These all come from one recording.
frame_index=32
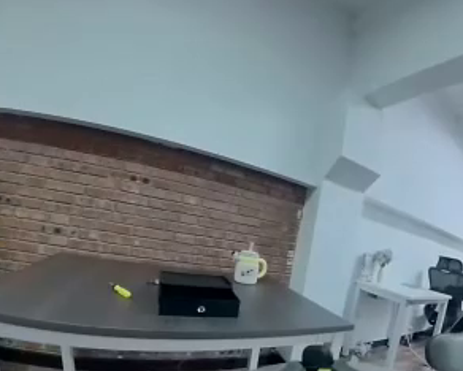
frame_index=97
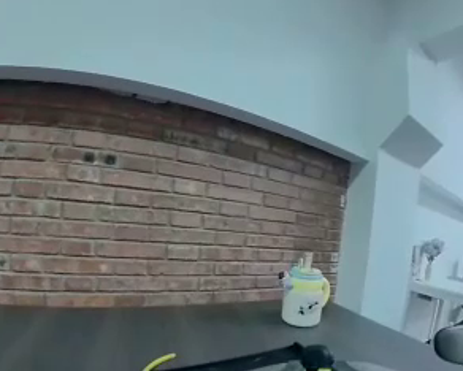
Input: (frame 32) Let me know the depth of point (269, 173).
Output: 1.6 m
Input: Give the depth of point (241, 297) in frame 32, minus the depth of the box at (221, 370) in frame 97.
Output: 0.6 m
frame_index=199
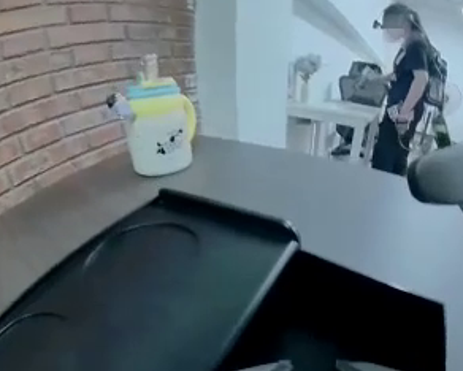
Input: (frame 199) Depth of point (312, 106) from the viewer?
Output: 1.4 m
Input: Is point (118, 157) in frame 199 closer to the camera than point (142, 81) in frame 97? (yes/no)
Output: yes
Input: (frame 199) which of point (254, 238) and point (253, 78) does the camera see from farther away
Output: point (253, 78)
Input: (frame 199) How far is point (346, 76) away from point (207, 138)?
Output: 2.1 m
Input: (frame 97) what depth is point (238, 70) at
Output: 0.9 m
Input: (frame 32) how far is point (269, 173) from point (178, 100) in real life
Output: 0.7 m
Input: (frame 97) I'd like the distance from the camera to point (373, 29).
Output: 1.2 m
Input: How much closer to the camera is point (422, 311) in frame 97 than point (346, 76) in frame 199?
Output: 0.9 m
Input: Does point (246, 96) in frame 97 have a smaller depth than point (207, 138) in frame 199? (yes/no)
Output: no
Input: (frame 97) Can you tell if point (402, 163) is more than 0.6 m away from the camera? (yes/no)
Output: yes
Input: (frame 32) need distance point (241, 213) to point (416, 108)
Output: 2.1 m
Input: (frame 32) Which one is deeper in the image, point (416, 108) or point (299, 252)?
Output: point (416, 108)
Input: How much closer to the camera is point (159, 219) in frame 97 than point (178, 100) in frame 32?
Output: 0.5 m
